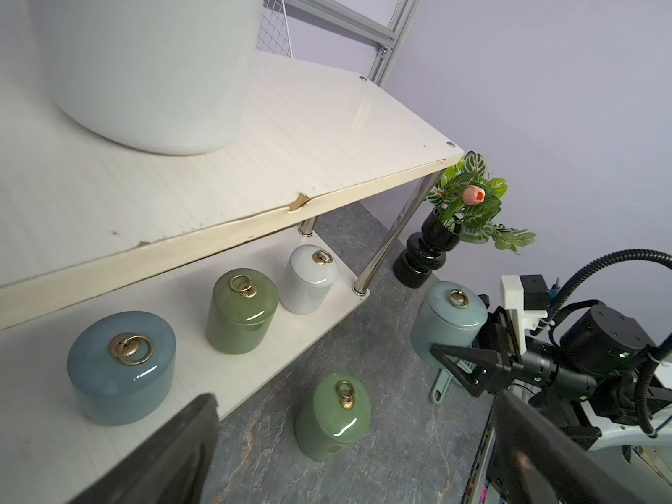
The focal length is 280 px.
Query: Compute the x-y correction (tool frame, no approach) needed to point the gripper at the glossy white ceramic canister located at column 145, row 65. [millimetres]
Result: Move 70 millimeters left and 97 millimeters up to align with the glossy white ceramic canister located at column 145, row 65.
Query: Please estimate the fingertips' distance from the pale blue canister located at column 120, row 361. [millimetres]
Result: It's 238 millimeters.
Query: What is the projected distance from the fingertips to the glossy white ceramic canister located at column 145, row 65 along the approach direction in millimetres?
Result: 51 millimeters along the approach axis.
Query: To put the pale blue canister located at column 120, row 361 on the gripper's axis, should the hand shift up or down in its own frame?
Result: In gripper coordinates, the vertical direction toward the pale blue canister located at column 120, row 361 is down.
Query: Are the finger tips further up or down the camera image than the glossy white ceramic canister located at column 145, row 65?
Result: The finger tips are further down in the camera image.
